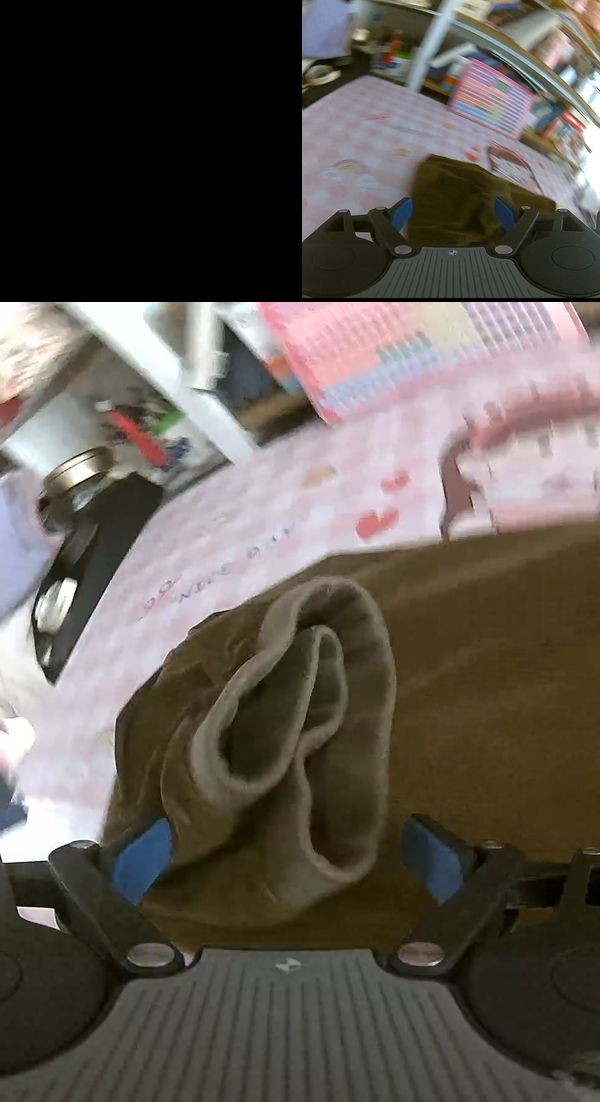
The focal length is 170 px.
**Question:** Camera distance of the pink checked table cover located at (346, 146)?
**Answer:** 27.1 cm

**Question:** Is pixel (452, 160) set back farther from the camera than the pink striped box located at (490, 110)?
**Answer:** No

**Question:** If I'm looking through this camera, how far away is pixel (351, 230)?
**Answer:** 6.6 cm

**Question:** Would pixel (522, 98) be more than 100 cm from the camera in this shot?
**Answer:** No

